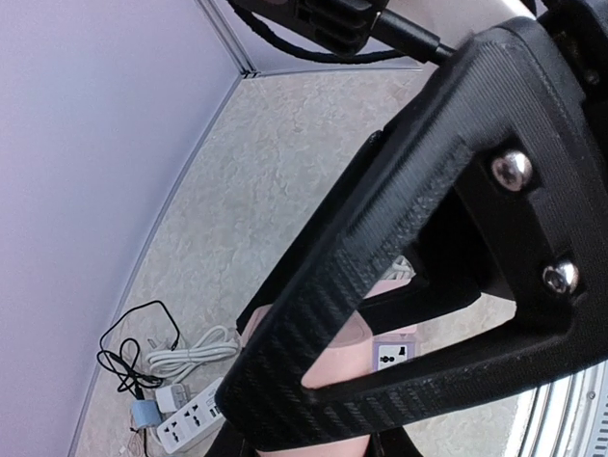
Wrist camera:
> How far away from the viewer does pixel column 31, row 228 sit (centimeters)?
44.9
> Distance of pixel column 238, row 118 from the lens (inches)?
29.0
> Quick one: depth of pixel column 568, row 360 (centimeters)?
4.4
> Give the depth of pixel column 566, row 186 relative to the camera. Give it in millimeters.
41
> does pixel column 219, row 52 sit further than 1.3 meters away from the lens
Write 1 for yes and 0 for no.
0
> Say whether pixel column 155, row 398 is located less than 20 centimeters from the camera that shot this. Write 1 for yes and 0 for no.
0
